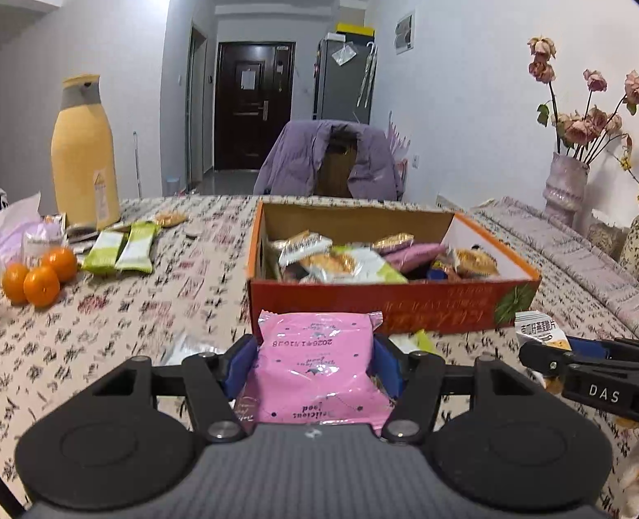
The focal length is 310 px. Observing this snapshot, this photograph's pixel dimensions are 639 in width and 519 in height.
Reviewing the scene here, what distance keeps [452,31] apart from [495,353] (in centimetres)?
181.1

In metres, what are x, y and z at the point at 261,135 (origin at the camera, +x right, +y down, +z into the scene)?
(-0.886, -1.907, 4.404)

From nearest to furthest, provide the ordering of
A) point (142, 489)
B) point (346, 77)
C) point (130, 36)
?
1. point (142, 489)
2. point (130, 36)
3. point (346, 77)

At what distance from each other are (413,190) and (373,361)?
2025 millimetres

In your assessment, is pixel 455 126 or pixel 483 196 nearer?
pixel 483 196

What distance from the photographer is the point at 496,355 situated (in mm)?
276

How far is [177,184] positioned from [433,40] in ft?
8.669

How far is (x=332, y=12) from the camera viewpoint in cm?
320.1

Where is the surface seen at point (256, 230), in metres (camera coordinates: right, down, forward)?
(-0.070, -0.033, 0.338)

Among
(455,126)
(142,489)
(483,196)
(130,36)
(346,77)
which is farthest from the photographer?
(346,77)

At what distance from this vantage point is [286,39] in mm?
3719

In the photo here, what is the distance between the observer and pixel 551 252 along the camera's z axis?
1.753 feet

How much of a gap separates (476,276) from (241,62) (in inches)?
188.85

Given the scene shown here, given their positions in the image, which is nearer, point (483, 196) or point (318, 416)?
point (318, 416)

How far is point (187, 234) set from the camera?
487 mm

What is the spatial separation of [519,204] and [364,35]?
9.117 feet

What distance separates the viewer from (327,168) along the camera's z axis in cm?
125.0

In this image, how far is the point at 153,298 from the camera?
1.043ft

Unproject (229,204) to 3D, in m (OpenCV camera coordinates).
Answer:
(-0.196, -0.121, 0.648)

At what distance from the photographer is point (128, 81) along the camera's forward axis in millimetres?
1961

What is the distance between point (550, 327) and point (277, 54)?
4897 mm

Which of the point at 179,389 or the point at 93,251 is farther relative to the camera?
the point at 93,251

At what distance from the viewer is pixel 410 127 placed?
200.1cm
